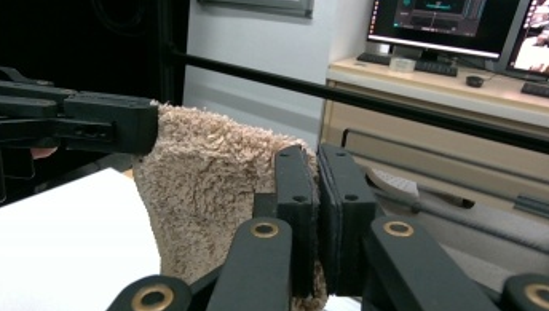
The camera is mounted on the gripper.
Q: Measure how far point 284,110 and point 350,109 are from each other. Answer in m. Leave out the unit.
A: 0.32
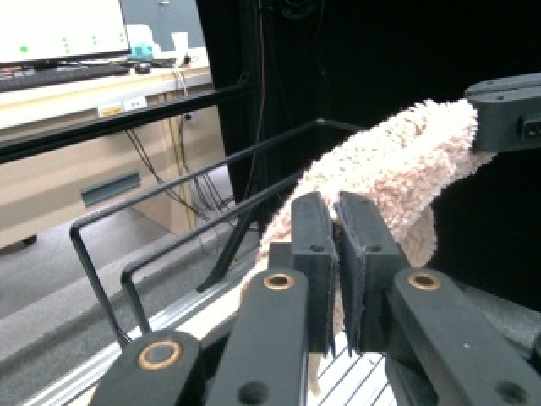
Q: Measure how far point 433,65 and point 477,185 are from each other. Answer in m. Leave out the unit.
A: 0.36
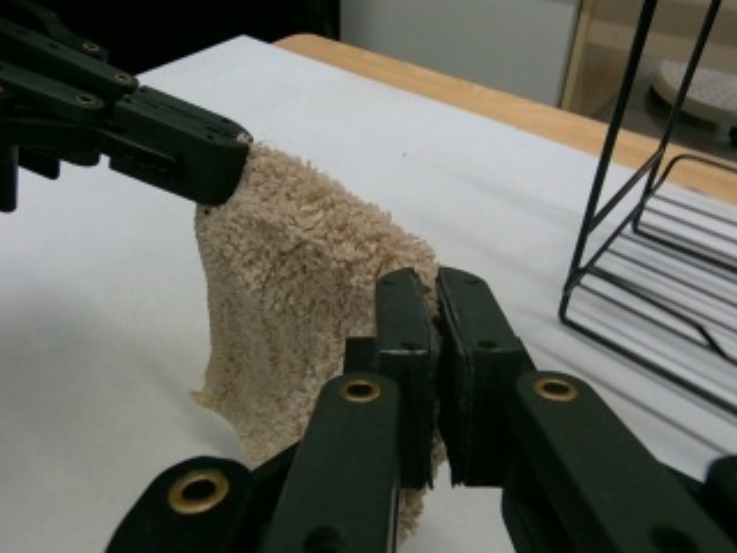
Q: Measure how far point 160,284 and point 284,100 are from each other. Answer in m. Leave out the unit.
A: 0.27
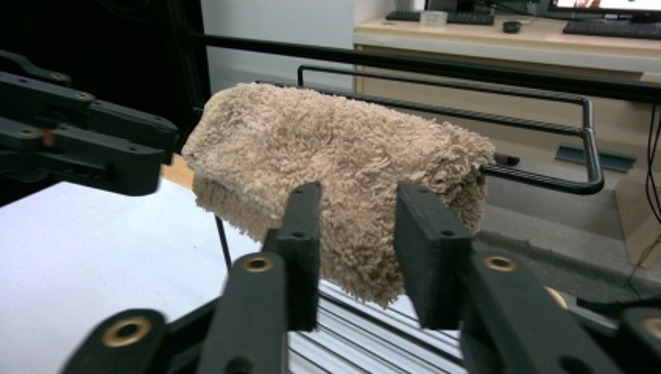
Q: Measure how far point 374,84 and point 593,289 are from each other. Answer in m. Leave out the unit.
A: 1.11
